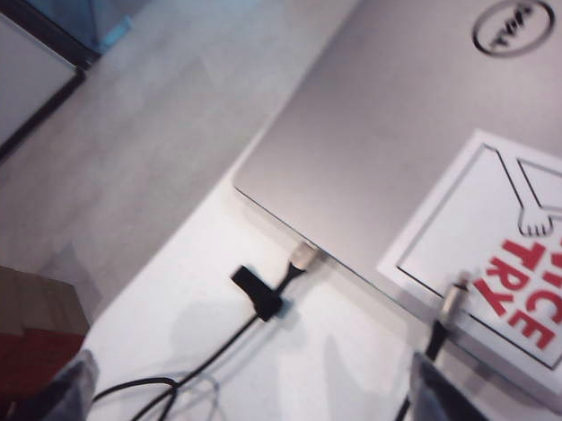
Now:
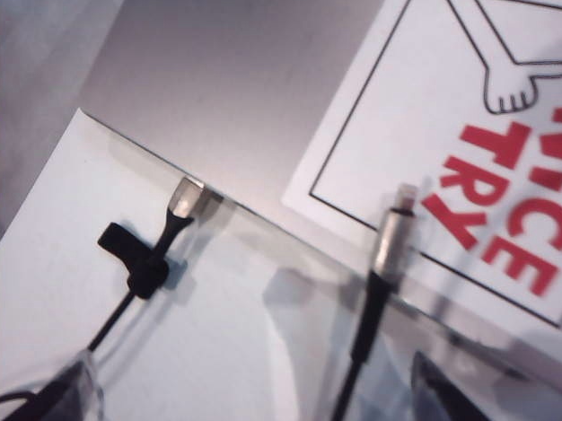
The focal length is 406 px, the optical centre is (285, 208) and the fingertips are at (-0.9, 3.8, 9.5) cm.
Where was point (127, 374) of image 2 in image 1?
[239, 375]
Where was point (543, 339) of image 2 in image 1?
[541, 376]
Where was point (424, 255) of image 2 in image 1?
[471, 316]
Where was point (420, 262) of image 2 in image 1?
[468, 320]
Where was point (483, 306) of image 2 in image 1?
[506, 352]
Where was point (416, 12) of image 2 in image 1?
[480, 165]
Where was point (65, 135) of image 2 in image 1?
[209, 196]
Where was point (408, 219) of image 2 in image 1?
[464, 292]
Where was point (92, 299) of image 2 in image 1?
[218, 318]
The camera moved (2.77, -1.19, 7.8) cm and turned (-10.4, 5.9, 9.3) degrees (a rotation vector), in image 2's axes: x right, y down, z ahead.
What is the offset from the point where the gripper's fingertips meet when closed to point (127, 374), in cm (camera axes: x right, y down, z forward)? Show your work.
Match in image 1: (239, 375)
Lens distortion: small
Without the rotation = (239, 375) rotated by (10.4, -5.9, -9.3) degrees = (221, 304)
Shift in x = 221 - 127 = 94 px
Pixels from centre = 221 - 285 = -64 px
Depth = (focal length * move right - pixels from centre * move ahead) / shift = (406 * 2.77 - (-64) * 7.8) / 94 = (1124.62 - (-499.2)) / 94 = 1623.82 / 94 = 17.3 cm
Right of the camera = (x - centre x) * depth / focal length = (127 - 285) * 17.3 / 406 = -6.7 cm
Down from the camera = (y - centre y) * depth / focal length = (374 - 208) * 17.3 / 406 = 7.1 cm
Offset = (right, down, depth) - fingertips = (-6.7, 7.1, 17.3) - (-0.9, 3.8, 9.5) = (-5.8, 3.3, 7.8) cm
Is that point where the fingertips would close? no
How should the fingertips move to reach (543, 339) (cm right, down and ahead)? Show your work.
Match in image 1: (541, 376)
Lens distortion: small
Without the rotation = (541, 376) rotated by (10.4, -5.9, -9.3) degrees = (492, 253)
Shift in y = 253 - 339 = -86 px
Pixels from centre = 253 - 208 = 45 px
Depth = (focal length * move down - pixels from centre * move ahead) / shift = (406 * (-1.19) - 45 * 7.8) / (-86) = (-483.14 - 351) / (-86) = -834.14 / (-86) = 9.7 cm
Right of the camera = (x - centre x) * depth / focal length = (543 - 285) * 9.7 / 406 = 6.2 cm
Down from the camera = (y - centre y) * depth / focal length = (339 - 208) * 9.7 / 406 = 3.1 cm
Offset = (right, down, depth) - fingertips = (6.2, 3.1, 9.7) - (-0.9, 3.8, 9.5) = (7.1, -0.7, 0.2) cm
Is that point where the fingertips would close? no
